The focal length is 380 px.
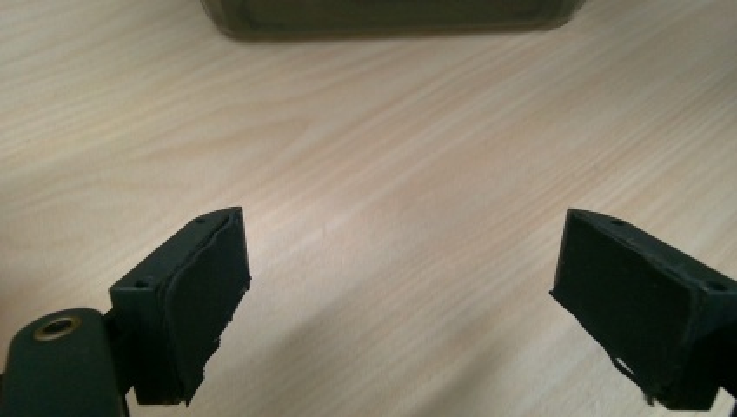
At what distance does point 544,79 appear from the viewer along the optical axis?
18.0cm

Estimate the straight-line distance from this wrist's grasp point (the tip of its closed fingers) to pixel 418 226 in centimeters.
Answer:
2.6

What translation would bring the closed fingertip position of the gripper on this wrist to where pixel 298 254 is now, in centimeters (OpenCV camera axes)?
(-3.4, 0.9, 1.9)

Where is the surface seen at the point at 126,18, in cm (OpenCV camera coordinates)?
(-13.0, -10.2, 20.1)

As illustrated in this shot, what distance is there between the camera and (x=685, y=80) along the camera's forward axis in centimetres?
18.1

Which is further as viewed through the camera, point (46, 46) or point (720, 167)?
point (46, 46)

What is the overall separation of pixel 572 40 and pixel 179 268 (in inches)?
8.46

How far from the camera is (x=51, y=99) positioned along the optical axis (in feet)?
0.558

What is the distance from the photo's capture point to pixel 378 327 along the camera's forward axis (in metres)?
0.120

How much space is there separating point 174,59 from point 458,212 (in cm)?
15.6

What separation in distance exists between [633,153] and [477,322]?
0.103m

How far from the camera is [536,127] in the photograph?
164mm

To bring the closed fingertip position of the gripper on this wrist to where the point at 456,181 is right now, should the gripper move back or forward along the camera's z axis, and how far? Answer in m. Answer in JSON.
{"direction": "forward", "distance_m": 0.035}

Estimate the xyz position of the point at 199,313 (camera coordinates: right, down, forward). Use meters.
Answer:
(-0.032, 0.020, 0.070)

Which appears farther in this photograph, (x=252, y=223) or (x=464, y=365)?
(x=252, y=223)

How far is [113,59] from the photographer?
0.606 feet

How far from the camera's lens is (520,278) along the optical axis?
0.421ft

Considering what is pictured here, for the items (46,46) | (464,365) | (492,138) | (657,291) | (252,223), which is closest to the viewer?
(657,291)

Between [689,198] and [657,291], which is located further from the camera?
[689,198]

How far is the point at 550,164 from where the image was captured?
154 millimetres

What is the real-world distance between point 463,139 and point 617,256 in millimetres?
94

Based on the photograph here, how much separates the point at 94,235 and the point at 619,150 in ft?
0.685

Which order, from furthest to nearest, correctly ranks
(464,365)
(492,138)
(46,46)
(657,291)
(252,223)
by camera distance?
1. (46,46)
2. (492,138)
3. (252,223)
4. (464,365)
5. (657,291)

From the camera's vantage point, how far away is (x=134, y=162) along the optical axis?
15.2 cm

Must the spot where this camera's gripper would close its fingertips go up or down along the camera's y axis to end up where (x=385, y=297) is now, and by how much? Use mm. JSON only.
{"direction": "down", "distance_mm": 22}

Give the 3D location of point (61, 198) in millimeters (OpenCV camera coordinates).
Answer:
(-117, -4, 143)

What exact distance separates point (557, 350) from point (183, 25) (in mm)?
227
